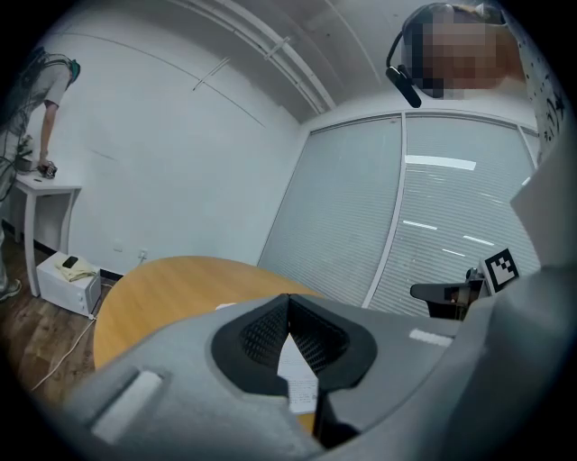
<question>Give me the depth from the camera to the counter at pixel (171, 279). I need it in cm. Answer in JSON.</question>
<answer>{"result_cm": 37.4}</answer>
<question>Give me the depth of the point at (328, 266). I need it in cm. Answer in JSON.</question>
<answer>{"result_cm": 94.8}</answer>
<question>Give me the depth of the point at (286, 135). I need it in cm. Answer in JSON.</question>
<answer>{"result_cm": 168.7}</answer>
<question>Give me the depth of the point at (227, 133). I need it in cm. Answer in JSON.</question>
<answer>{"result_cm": 121.8}</answer>
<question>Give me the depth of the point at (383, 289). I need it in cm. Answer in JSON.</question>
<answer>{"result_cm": 65.4}</answer>
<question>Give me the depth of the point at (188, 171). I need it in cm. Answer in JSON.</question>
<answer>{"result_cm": 106.5}</answer>
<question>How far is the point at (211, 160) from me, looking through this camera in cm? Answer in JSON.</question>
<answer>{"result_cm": 117.6}</answer>
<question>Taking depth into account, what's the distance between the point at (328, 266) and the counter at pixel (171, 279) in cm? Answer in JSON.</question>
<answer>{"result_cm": 90.9}</answer>
